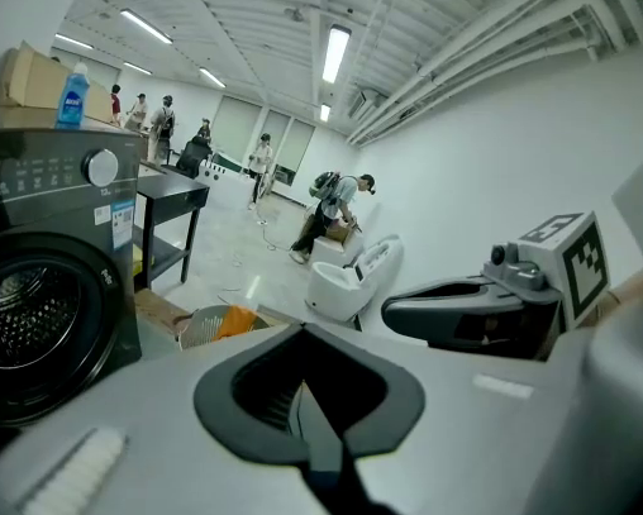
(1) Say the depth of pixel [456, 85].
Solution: 1.15m
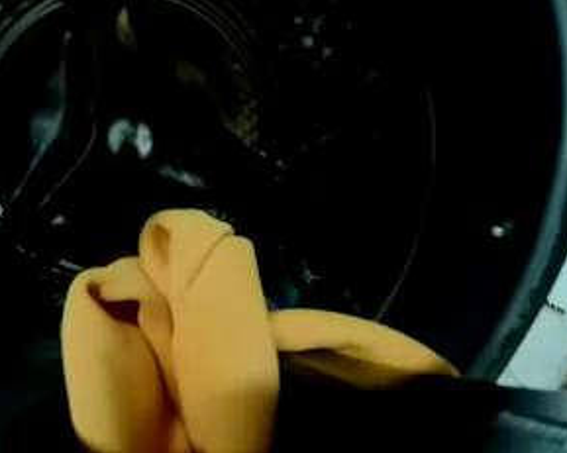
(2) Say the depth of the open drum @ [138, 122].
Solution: 0.42m
